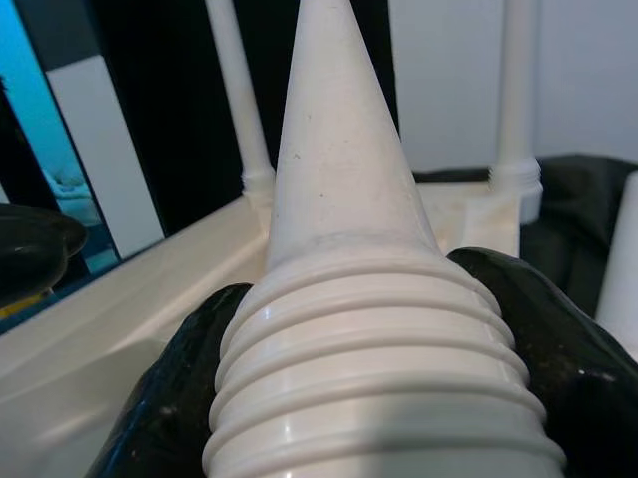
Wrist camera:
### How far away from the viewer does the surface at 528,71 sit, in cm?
It's 37.2 centimeters away.

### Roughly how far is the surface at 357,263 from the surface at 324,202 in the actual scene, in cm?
About 1.9 centimeters, straight-line.

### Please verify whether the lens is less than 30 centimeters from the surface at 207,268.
No

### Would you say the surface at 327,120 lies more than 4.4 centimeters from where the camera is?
Yes

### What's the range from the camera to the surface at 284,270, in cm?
About 6.3 centimeters.

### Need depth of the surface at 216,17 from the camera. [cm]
48.6 centimeters, roughly.

